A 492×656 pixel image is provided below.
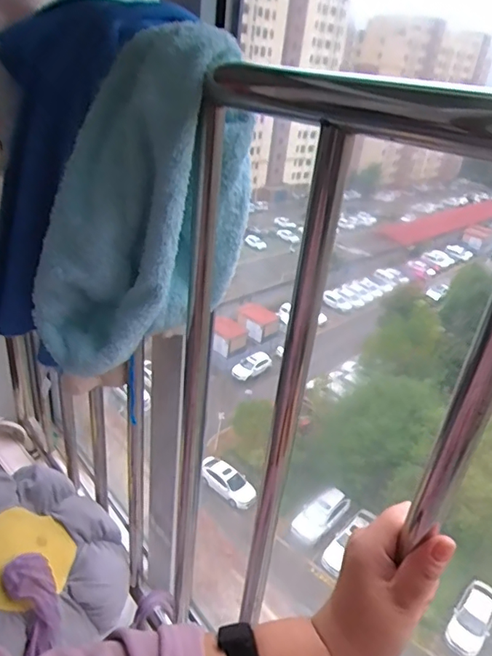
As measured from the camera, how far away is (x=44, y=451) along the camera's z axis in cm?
106.6

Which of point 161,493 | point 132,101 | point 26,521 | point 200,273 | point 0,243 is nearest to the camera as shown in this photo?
point 132,101

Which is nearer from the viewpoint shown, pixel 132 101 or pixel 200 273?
pixel 132 101

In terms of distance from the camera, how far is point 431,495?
29.9 centimetres

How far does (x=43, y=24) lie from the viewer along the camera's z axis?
424 mm

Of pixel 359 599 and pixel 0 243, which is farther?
pixel 0 243

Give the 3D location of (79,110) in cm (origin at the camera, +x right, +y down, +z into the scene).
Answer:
(-13.5, -17.7, 39.5)

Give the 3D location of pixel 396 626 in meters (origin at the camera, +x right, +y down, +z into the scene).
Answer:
(0.096, 0.190, 0.310)

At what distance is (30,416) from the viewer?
1.163 m

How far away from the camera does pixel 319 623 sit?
335 mm

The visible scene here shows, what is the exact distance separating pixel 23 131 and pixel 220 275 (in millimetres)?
226

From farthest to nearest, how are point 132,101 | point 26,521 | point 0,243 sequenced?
point 26,521
point 0,243
point 132,101

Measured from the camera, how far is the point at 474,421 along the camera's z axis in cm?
26.7

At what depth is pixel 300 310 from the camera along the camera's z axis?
0.349 m

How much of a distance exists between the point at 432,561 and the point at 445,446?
0.079 meters

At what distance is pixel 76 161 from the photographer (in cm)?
37.7

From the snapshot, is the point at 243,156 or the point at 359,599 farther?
the point at 243,156

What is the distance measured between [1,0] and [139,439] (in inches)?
20.66

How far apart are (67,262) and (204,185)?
128 mm

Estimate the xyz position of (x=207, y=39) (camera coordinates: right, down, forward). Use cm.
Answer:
(-2.8, -21.0, 35.5)

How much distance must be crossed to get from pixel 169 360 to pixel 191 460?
192mm

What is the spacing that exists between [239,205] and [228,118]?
0.263 ft

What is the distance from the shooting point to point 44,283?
39.5cm
